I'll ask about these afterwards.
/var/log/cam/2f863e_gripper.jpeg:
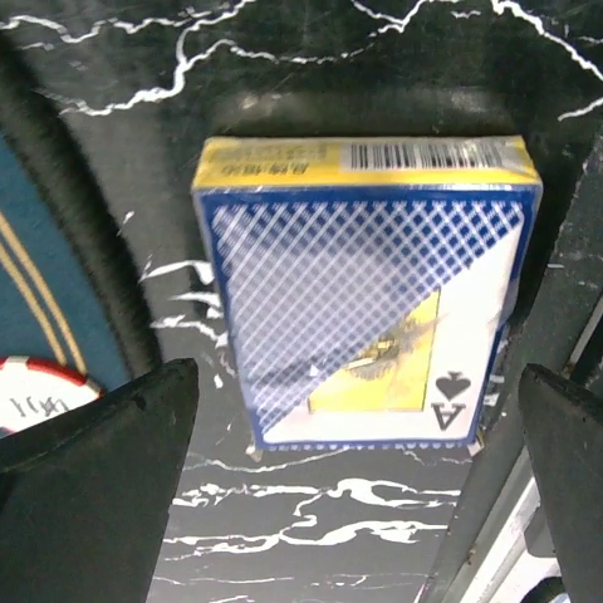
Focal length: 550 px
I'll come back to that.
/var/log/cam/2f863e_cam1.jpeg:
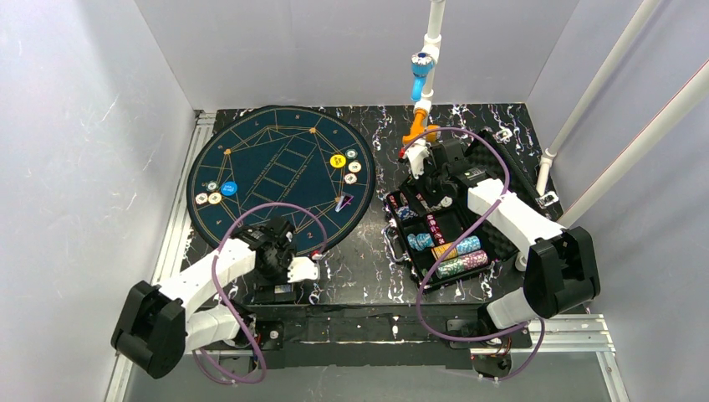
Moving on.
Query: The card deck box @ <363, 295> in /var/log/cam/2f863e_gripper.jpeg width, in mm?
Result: 65
